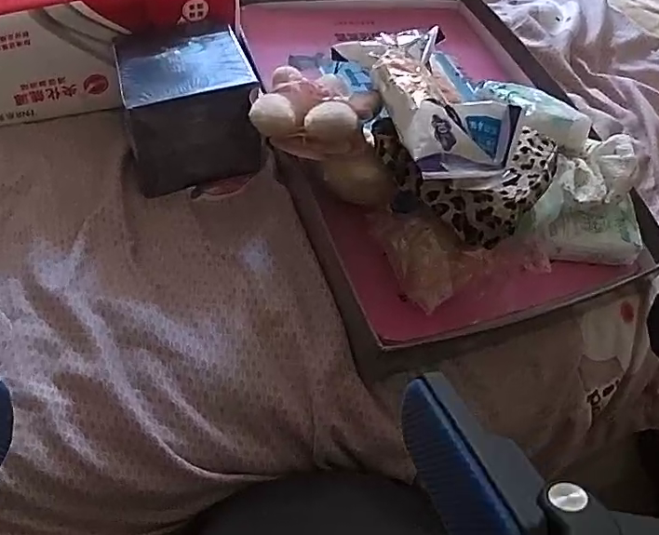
### Need depth of the dark box at pixel column 190, row 115 from the camera. I need it in cm.
29.4

### Need depth of the pink plush toy at pixel column 311, row 120 from the camera. I need it in cm.
26.3

### Need depth of the red-and-white tissue box at pixel column 78, row 36 from the camera. I need it in cm.
30.2

### Need depth of the pink floor at pixel column 488, row 311 from the camera. I need it in cm.
30.6

### Need depth of point column 116, row 247 from the camera. I need it in cm.
29.1

### Need depth of the leopard-print cloth at pixel column 488, row 199 from the camera. I need it in cm.
26.5

### Of point column 429, row 84 and point column 417, row 389, is the latter farther from the camera?
no

